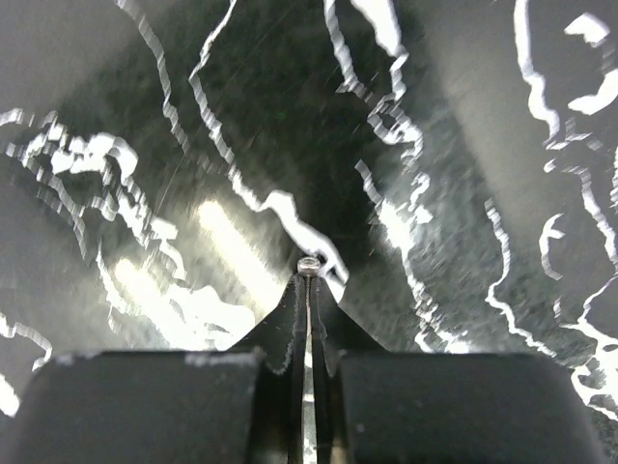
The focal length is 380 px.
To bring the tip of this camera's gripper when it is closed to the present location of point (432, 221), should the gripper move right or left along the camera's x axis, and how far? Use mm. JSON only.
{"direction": "right", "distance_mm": 46}

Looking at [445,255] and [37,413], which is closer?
[37,413]

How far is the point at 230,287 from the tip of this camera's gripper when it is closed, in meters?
0.03

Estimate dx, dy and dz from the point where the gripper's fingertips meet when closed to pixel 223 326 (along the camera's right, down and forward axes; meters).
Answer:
(-0.037, 0.019, 0.014)

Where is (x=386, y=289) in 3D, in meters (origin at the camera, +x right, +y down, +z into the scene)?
(0.030, 0.021, 0.152)

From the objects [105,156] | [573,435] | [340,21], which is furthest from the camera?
[105,156]

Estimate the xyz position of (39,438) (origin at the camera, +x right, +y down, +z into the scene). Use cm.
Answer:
(-2.2, 1.6, 3.0)

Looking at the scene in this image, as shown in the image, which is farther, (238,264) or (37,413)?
(238,264)

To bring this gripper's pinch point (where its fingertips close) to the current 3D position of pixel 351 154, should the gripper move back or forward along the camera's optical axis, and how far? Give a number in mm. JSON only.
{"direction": "back", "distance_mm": 19}

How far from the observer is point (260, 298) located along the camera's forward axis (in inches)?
6.16

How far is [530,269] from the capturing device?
0.478 ft

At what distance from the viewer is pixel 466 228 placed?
14.0 centimetres

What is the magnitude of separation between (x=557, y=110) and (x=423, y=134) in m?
0.04

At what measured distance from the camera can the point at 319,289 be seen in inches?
4.89

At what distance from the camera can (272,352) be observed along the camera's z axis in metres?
0.08

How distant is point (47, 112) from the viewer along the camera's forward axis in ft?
0.42

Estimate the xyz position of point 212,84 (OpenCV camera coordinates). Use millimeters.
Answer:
(-33, -49, 123)

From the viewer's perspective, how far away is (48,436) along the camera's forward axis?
30 mm

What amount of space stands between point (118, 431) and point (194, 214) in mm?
118

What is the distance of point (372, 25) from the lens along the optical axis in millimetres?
114

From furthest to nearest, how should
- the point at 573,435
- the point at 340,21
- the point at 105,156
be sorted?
the point at 105,156, the point at 340,21, the point at 573,435

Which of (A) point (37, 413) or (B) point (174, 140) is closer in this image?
(A) point (37, 413)

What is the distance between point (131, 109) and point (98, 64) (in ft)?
0.05

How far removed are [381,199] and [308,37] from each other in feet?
0.19

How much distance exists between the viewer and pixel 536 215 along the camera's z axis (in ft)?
0.45

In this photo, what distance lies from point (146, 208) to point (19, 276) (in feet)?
0.22

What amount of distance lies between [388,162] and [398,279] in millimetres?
47
